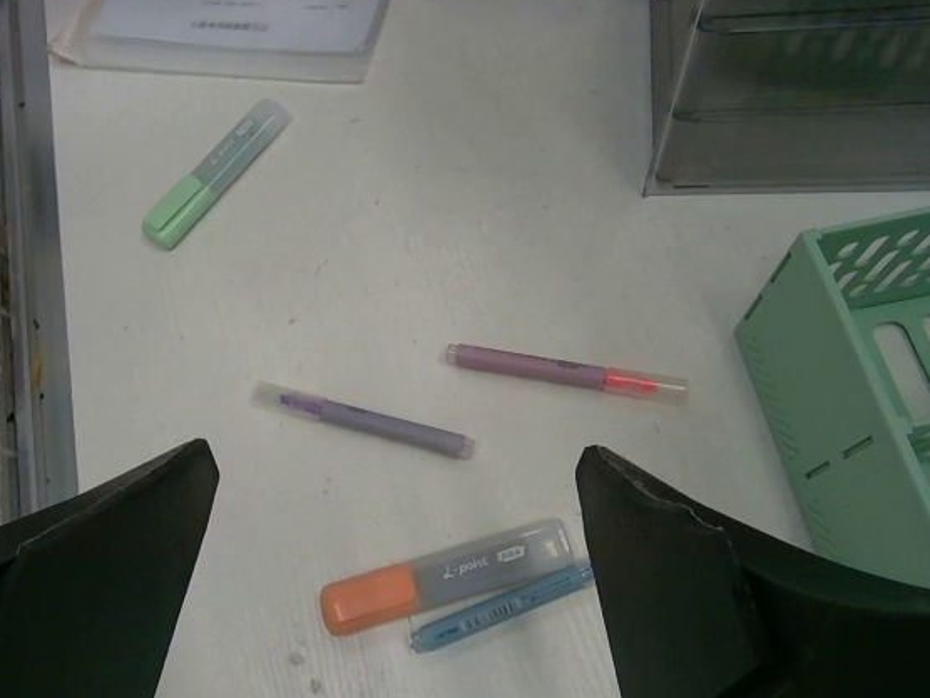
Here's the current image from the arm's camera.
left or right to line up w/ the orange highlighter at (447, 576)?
Right

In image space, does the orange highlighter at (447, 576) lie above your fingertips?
No

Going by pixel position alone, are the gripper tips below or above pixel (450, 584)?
Above

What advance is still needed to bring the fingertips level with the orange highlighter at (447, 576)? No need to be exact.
Roughly 4cm

